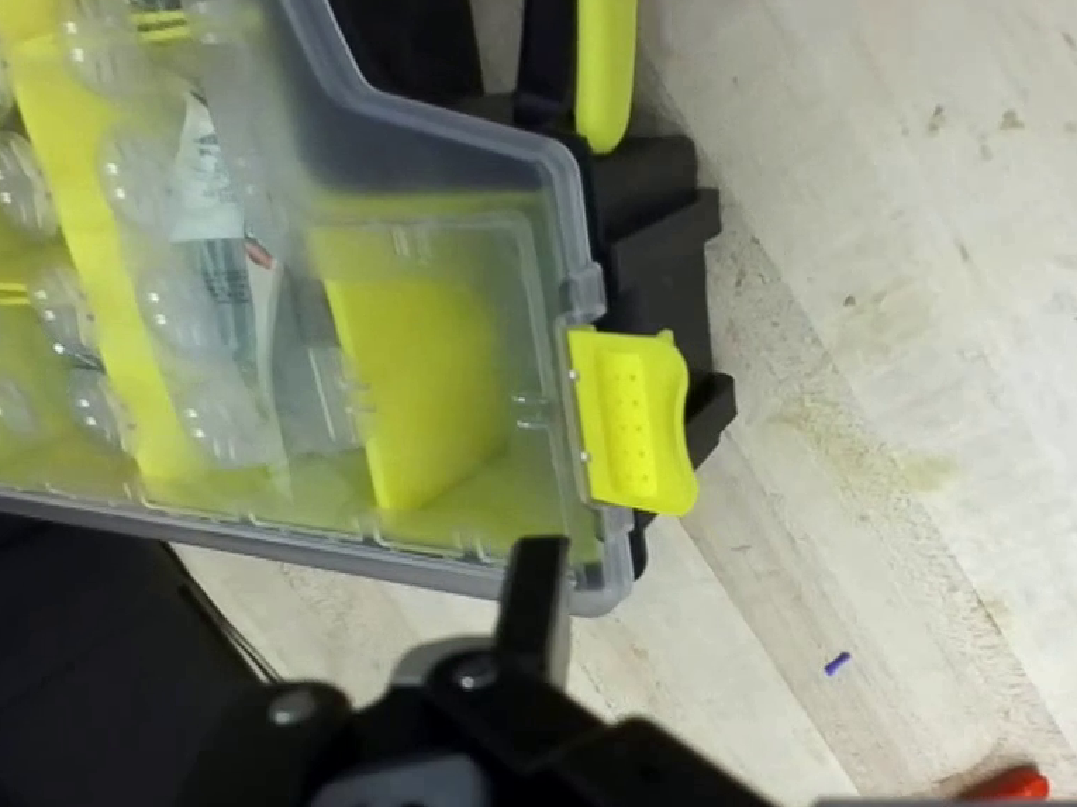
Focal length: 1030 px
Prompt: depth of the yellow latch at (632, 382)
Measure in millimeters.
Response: 258 millimetres

